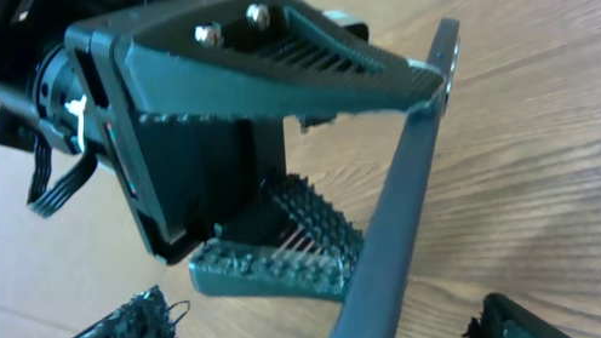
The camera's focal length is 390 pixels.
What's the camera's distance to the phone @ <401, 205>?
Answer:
approximately 7.0cm
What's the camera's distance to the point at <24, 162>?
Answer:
approximately 74.8cm
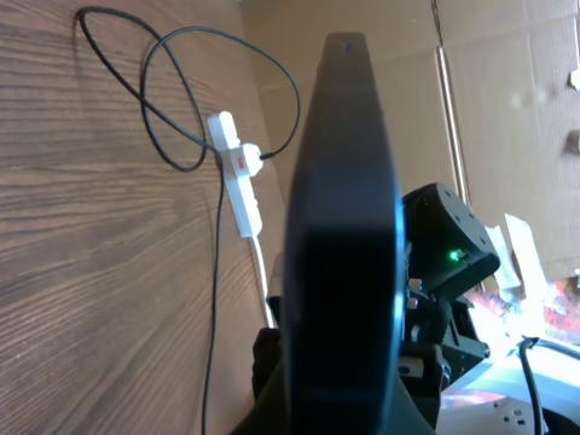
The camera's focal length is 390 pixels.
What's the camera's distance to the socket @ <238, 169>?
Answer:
approximately 62.3cm
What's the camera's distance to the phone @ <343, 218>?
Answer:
approximately 4.7cm
